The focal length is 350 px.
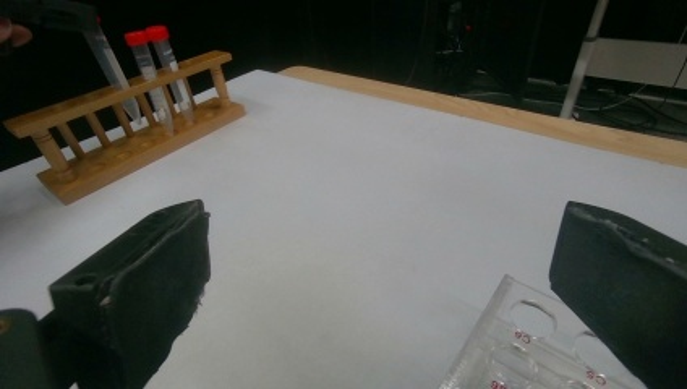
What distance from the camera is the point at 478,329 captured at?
140mm

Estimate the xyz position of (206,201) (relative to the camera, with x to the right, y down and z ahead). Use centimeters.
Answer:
(-13.3, 0.8, 34.3)

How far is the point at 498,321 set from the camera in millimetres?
143

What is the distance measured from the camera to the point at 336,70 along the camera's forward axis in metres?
1.643

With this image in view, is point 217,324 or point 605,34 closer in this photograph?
point 217,324

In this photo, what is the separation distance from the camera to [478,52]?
198.5cm

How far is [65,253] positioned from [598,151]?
0.510 meters

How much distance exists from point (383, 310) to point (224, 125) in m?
0.348

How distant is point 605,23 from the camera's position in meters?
1.486

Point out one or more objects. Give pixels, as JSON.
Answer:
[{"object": "clear rack", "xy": [525, 344]}]

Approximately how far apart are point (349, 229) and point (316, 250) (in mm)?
34

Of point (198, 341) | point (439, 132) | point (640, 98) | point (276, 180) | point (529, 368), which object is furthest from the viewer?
point (640, 98)

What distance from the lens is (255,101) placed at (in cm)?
53.5

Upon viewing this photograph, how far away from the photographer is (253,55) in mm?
1452

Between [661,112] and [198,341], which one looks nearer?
[198,341]

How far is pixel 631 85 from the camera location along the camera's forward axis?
1.702m

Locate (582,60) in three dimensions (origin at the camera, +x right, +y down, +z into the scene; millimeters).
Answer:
(949, -528, 1385)

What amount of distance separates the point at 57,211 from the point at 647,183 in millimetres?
558
